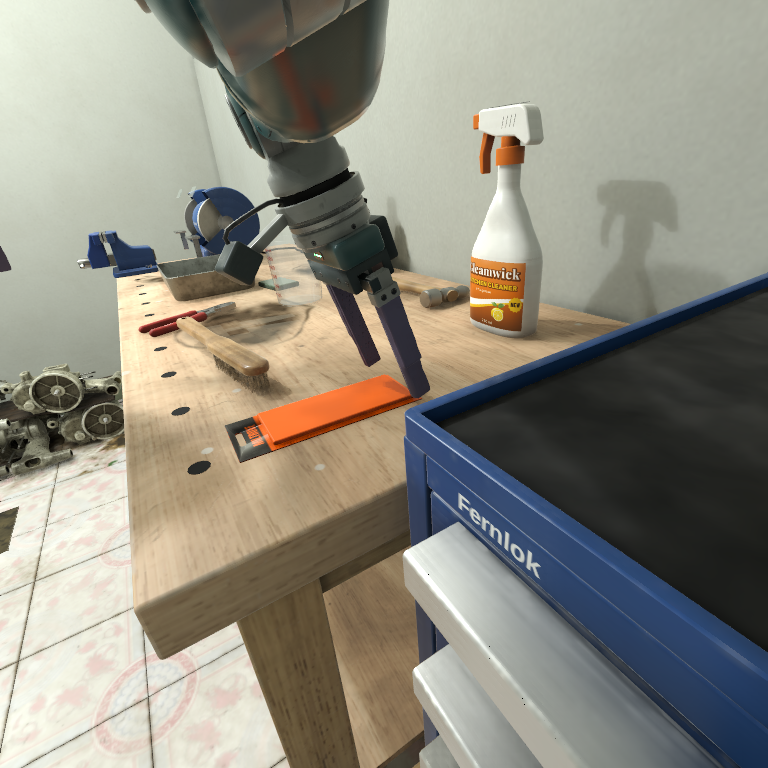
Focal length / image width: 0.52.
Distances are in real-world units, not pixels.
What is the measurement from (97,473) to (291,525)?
2031 mm

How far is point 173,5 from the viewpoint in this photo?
3.04 inches

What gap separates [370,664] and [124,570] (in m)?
1.003

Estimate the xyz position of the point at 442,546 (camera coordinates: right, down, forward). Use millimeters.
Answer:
(28, 77, 197)

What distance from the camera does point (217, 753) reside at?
90.3 centimetres

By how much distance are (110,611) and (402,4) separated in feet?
5.544

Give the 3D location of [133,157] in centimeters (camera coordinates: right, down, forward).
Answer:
(-131.9, -119.3, 219.3)

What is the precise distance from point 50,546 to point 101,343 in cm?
130.2

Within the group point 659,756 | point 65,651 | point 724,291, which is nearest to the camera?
point 659,756

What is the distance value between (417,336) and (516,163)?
243 millimetres

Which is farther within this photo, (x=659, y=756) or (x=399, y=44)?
(x=399, y=44)

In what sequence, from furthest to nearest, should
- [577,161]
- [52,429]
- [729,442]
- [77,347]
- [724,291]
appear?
[77,347] → [52,429] → [577,161] → [724,291] → [729,442]

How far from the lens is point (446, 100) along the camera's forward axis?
760mm

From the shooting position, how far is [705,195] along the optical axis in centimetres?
47.0

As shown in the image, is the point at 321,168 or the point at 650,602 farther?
the point at 321,168

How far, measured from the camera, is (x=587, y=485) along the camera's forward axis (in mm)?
180

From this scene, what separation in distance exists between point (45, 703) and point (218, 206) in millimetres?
1340

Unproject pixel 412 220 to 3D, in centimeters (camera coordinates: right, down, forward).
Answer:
(6.5, -37.4, 95.4)

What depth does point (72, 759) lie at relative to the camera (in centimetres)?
91.4

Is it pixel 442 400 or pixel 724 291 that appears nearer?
pixel 442 400

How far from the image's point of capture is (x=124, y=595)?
1.283 m

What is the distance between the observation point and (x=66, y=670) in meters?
1.090

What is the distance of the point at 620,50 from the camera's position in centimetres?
50.1
